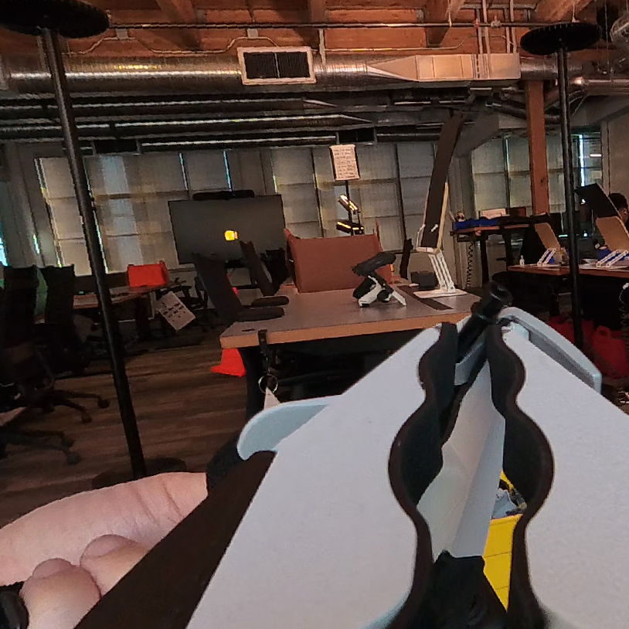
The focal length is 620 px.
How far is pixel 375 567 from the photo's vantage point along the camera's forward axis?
74 millimetres

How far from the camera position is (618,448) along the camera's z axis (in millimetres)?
83

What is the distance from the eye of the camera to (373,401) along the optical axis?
0.106 metres

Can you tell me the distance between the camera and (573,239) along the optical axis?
3.203 m
